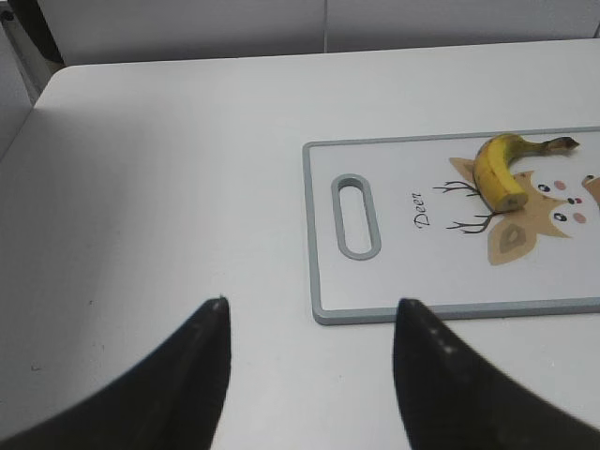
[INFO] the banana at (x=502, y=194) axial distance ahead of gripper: 12 inches
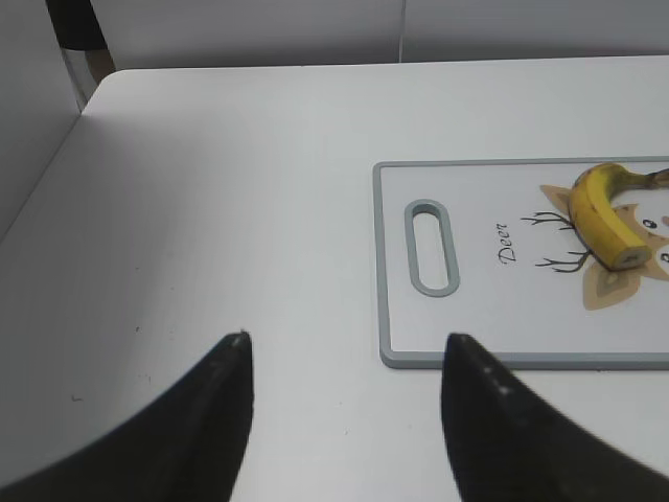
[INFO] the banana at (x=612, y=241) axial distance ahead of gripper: 11 inches
